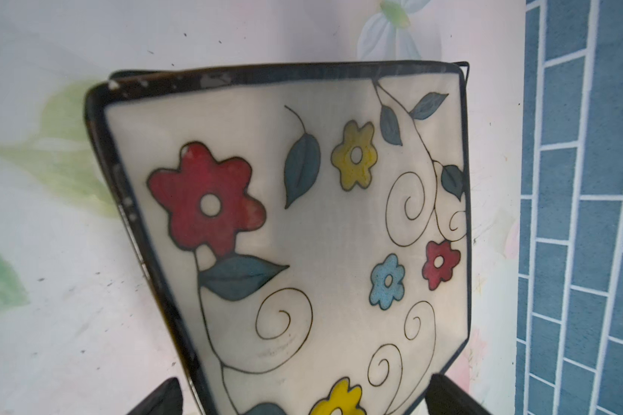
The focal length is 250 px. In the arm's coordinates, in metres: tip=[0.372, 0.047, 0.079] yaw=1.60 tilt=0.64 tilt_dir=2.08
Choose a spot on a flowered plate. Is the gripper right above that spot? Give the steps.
Flowered plate: at (324, 229)
Going straight down, the gripper lands at: (266, 347)
Offset right in the picture ≈ 0.037 m
Offset up in the picture ≈ 0.049 m
Picture right, in the arm's axes = (cos(yaw), sin(yaw)) = (cos(1.60), sin(1.60)) = (-0.029, 1.000)
Picture up, in the arm's axes = (-sin(yaw), cos(yaw)) = (-1.000, -0.029)
Move = offset right · picture right + offset up · picture up = 0.037 · (-0.029, 1.000) + 0.049 · (-1.000, -0.029) = (-0.050, 0.036) m
Target = tip + move = (0.372, 0.047) + (-0.050, 0.036) = (0.322, 0.083) m
Length of the move = √((-0.050)² + 0.036²) = 0.062 m
Lined up (within 0.02 m)? 0.062 ≥ 0.02, so no
